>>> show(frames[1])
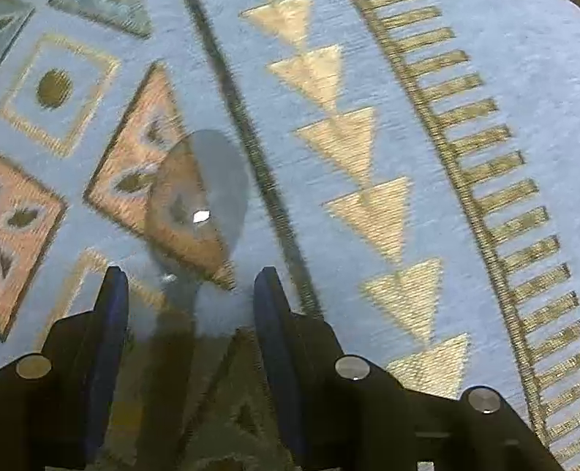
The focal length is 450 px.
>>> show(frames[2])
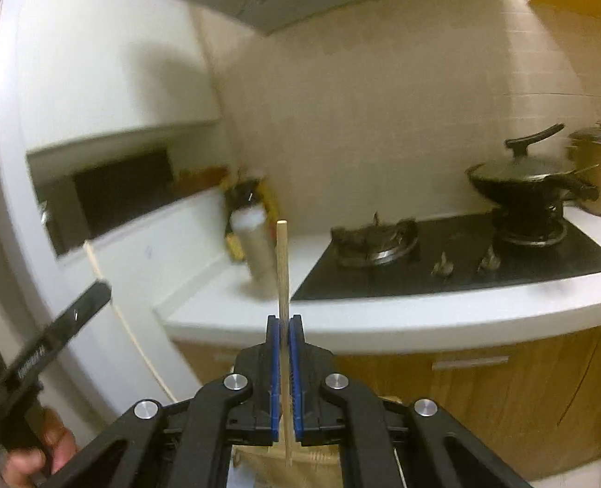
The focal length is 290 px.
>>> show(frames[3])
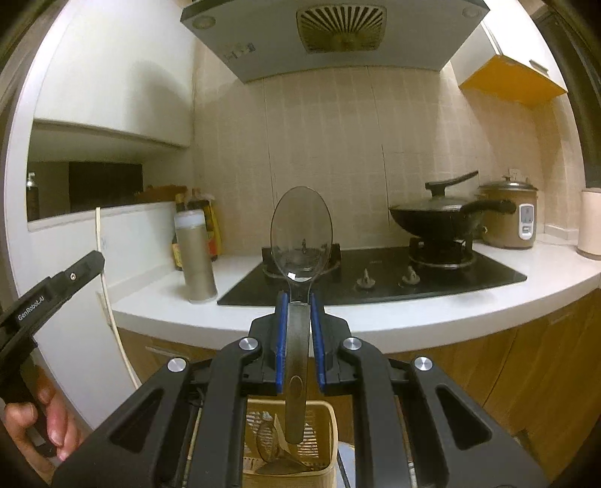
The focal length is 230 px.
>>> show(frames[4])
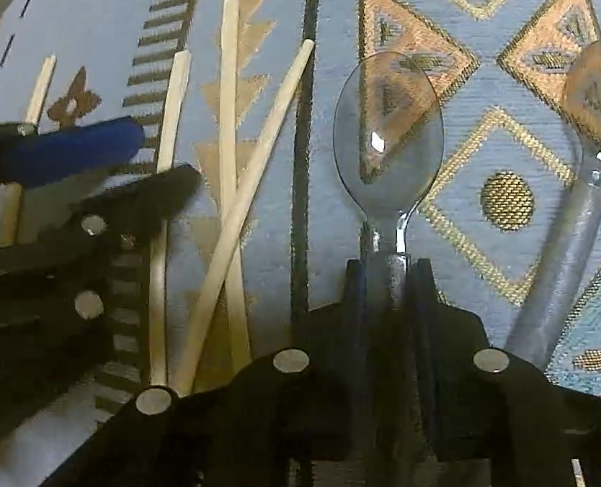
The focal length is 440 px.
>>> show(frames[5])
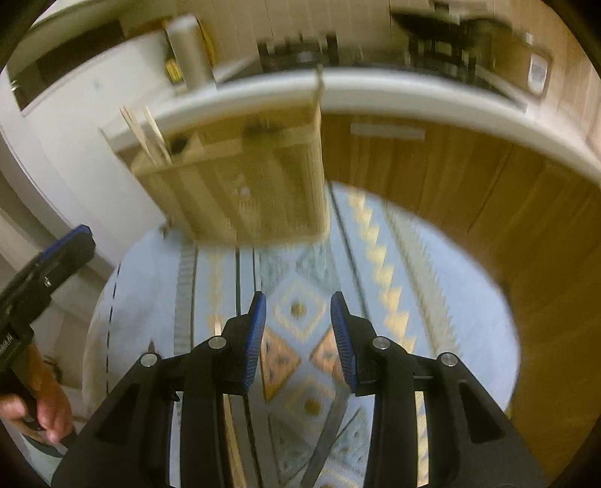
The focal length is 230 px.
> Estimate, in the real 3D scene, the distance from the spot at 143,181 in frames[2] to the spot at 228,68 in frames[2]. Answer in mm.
569 millimetres.
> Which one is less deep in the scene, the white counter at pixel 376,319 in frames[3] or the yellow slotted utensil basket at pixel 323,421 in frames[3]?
The yellow slotted utensil basket.
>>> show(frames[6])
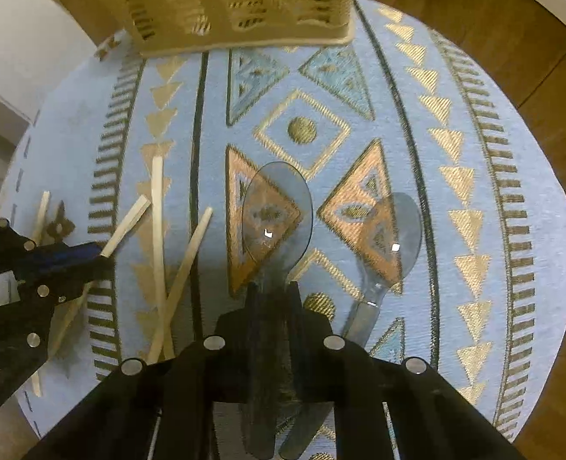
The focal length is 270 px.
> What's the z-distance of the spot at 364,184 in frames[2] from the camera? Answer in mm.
939 millimetres.
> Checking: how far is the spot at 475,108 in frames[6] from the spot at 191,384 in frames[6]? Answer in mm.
229 millimetres.
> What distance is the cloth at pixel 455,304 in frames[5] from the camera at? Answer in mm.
204 millimetres.
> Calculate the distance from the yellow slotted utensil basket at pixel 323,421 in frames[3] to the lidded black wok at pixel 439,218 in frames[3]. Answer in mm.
500 millimetres.
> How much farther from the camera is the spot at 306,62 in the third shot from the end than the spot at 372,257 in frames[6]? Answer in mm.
22 millimetres.
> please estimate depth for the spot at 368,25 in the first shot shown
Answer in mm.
157 millimetres.
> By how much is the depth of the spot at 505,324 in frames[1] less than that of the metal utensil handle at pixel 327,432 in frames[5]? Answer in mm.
24 millimetres.
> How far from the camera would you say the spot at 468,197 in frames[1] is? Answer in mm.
145 millimetres.
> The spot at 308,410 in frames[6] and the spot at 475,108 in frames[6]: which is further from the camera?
The spot at 475,108 in frames[6].
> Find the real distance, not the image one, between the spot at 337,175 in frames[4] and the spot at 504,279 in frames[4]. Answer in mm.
63 millimetres.
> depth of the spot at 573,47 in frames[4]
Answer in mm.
124 millimetres.
